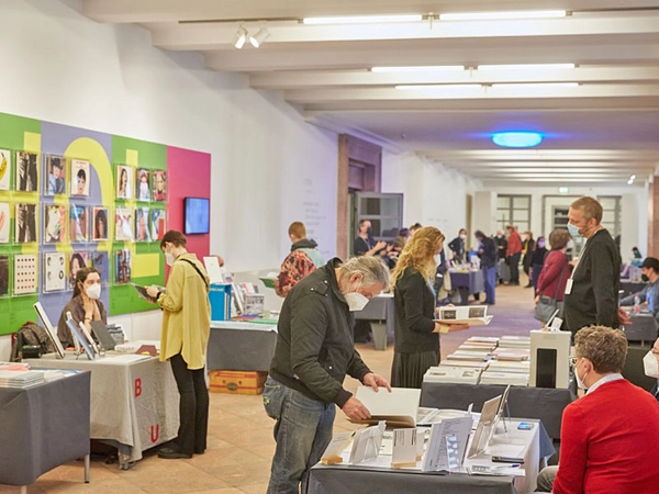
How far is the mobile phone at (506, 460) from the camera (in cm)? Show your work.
Opposite edges: (491, 458), (524, 461)
Real span across the view ~ 12.4 cm
Apparent span = sqrt((524 - 491)**2 + (461 - 458)**2) = 33 px
Focal length ~ 940 px
Distance = focal length * real span / apparent span = 940 * 12.4 / 33 = 353.2 cm
